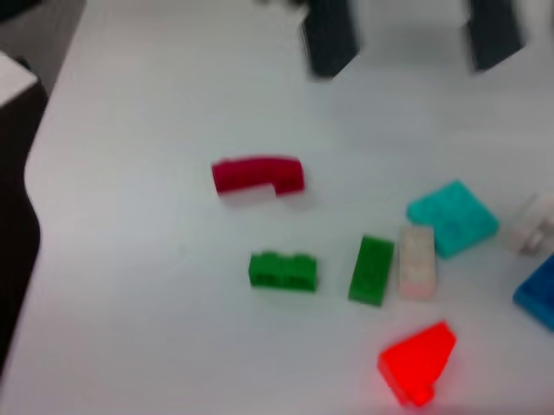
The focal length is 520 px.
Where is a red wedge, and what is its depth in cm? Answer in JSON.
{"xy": [417, 364], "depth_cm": 21.3}
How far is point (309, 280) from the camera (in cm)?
24.4
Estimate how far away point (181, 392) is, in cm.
22.6
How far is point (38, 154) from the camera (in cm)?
30.9
